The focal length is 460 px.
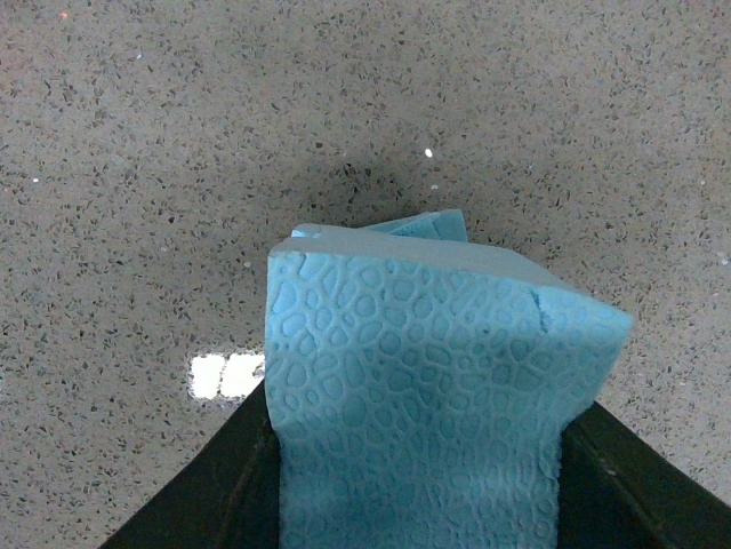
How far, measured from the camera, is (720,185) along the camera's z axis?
0.222m

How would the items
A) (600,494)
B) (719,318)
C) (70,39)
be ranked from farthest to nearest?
(719,318)
(70,39)
(600,494)

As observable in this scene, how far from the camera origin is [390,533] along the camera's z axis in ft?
0.252

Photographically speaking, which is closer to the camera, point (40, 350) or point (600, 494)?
point (600, 494)

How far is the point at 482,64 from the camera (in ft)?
0.677

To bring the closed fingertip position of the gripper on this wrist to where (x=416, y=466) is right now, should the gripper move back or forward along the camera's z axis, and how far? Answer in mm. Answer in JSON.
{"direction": "back", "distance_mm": 26}

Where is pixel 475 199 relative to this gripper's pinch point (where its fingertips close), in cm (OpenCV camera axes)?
(4.0, -5.6, 10.7)

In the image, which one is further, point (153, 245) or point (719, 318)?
point (719, 318)

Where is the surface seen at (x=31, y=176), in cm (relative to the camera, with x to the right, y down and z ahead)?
(-13.9, -4.4, 18.8)

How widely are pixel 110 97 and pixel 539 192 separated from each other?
19.3 cm

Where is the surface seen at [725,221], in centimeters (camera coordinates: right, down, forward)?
(17.8, -3.0, 22.3)

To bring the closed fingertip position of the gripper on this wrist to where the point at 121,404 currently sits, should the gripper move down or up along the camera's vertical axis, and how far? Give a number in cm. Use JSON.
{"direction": "down", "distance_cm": 3.5}

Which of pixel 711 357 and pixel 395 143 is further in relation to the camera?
pixel 711 357

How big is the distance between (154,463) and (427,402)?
173mm

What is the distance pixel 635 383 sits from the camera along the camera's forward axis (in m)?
0.222

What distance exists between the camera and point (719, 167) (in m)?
0.221

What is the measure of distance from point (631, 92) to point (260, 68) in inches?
6.79

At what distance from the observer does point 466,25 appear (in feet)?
0.671

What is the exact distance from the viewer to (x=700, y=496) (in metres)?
0.062

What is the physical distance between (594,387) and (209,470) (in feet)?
0.203

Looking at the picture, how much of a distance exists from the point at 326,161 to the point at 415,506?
0.156 m

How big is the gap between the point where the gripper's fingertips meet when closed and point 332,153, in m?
0.127

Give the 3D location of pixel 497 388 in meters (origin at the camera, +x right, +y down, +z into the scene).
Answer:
(0.022, 0.017, 0.074)

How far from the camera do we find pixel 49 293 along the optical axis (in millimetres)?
191

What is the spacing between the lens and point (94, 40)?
188mm

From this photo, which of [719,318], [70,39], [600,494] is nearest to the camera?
[600,494]

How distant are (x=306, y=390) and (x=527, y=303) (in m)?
0.038
